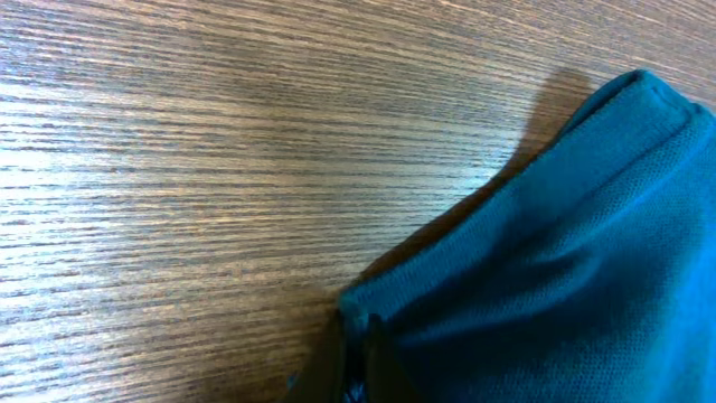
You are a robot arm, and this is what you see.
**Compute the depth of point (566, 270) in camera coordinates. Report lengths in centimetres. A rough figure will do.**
about 11 cm

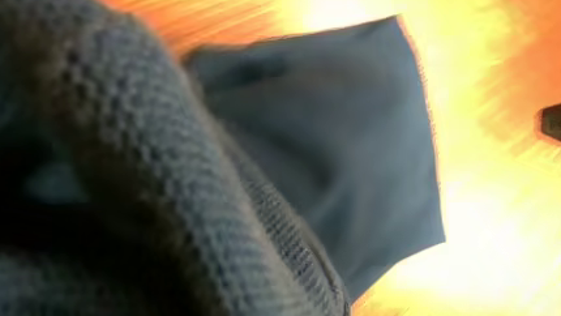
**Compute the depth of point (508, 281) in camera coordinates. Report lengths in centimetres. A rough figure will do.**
about 39 cm

